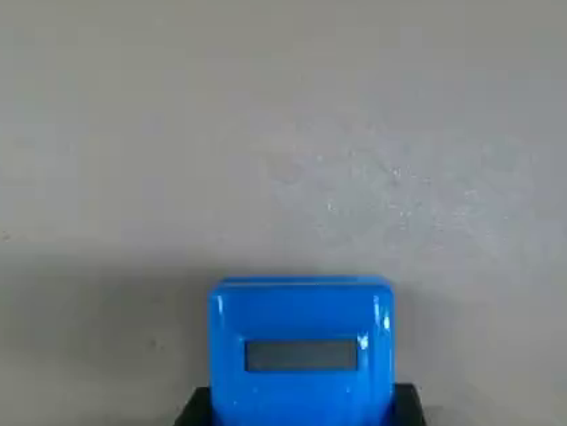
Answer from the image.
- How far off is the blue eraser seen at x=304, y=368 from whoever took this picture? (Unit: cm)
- I'd estimate 13.7 cm.
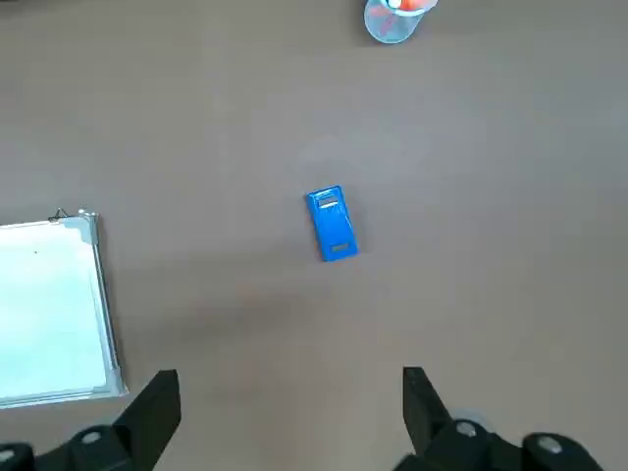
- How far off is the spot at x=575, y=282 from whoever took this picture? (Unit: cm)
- I'd estimate 61.5 cm.
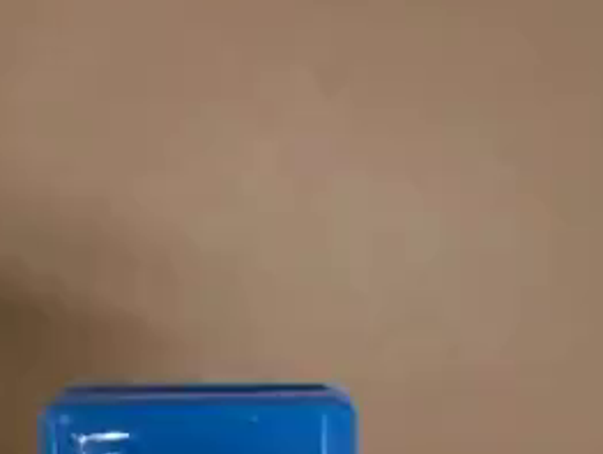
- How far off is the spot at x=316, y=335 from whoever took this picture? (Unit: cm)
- I'd estimate 30.9 cm.
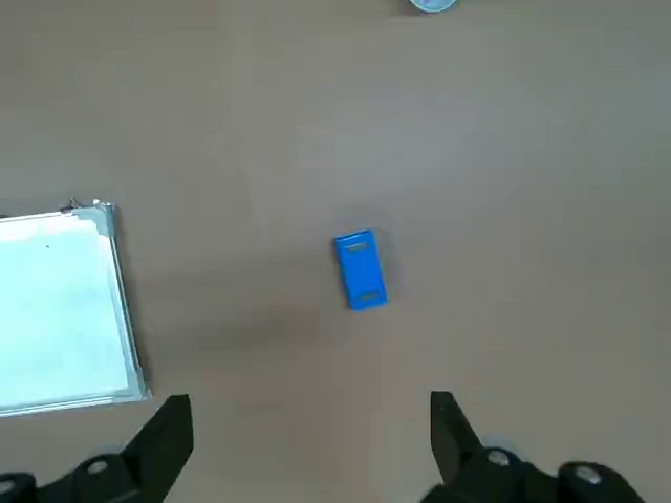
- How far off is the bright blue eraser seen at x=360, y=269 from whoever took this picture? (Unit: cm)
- I'd estimate 57.4 cm.
